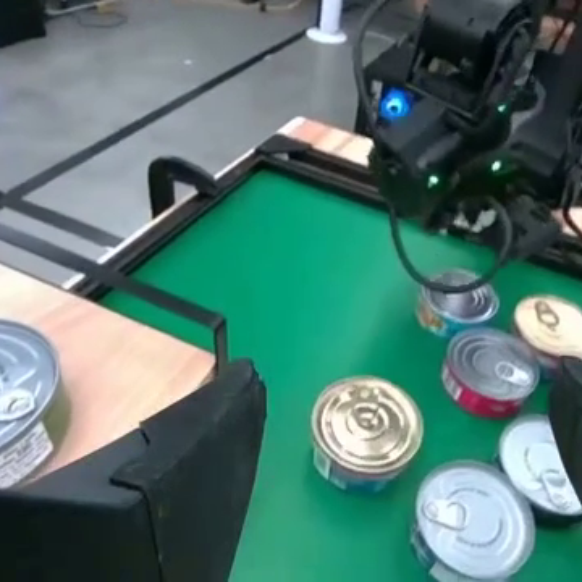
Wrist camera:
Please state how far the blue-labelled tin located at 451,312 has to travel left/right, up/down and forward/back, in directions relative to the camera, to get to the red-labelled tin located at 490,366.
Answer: Right: 1.0 inches, then down: 1.9 inches, then back: 2.1 inches.
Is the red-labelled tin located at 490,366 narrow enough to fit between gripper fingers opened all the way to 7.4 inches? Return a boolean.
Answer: True
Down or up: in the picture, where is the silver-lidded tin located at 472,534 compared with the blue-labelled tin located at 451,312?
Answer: Down.
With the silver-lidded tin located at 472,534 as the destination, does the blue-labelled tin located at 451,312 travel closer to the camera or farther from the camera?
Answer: Closer.
